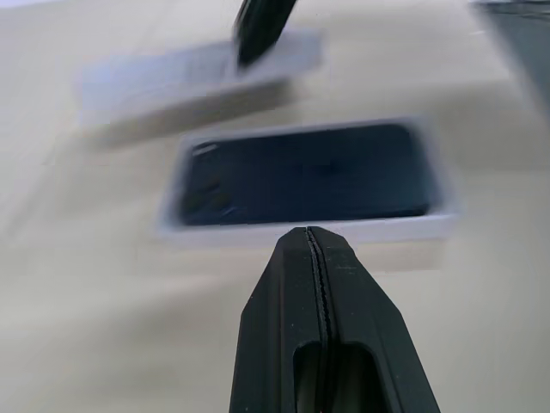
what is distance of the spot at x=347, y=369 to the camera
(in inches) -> That's 2.4 in.
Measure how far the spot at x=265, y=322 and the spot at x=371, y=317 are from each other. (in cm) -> Somewhere around 2.0 cm.
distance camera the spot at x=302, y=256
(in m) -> The camera is 0.075 m from the spot at x=302, y=256.
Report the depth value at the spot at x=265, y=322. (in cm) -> 6.3 cm or so.
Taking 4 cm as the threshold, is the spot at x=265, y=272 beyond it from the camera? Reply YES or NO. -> YES.
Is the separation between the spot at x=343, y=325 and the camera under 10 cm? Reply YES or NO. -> YES.
